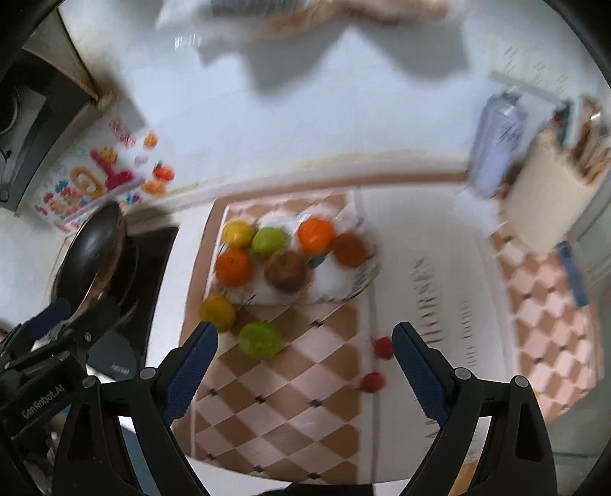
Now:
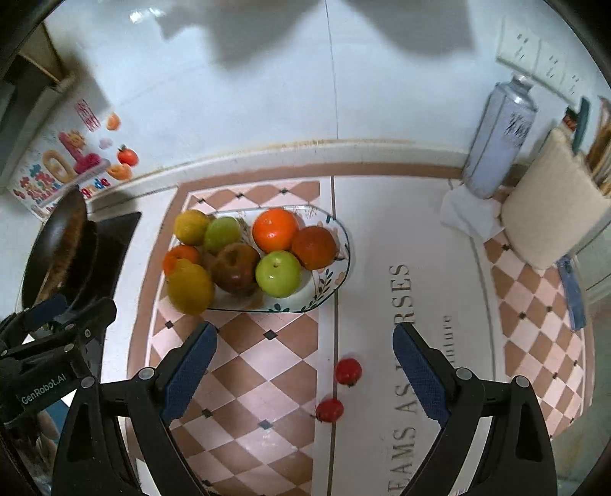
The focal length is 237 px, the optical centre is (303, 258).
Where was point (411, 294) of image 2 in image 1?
[433, 281]
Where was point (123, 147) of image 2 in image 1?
[159, 164]
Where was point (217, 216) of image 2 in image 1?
[259, 225]
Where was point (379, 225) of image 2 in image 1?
[400, 227]
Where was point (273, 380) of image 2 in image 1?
[321, 363]
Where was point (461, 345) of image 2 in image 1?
[477, 321]
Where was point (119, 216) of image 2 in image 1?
[154, 229]
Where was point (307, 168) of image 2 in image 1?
[335, 180]
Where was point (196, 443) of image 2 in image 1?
[248, 430]
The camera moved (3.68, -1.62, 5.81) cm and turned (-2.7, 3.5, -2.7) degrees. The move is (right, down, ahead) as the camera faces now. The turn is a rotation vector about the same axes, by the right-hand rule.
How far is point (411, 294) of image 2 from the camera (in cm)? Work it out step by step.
In image 1: (433, 281)
Lens distortion: too large to triangulate
Depth: about 28.6 cm
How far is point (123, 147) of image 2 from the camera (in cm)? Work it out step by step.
In image 1: (159, 164)
Lens distortion: too large to triangulate
Depth: about 34.8 cm
